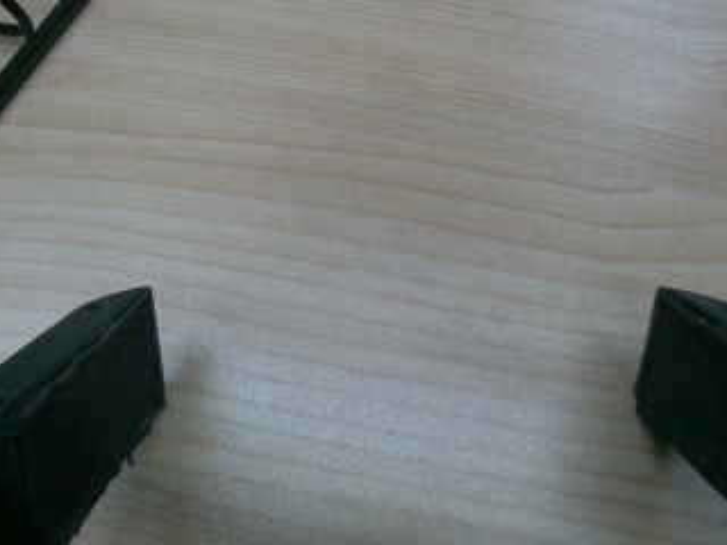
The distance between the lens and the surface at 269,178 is 12.0 centimetres.
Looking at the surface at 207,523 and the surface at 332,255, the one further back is the surface at 332,255.
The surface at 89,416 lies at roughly 6.4 centimetres from the camera.
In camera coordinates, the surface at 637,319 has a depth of 10.4 centimetres.
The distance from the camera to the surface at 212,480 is 9.0 centimetres.
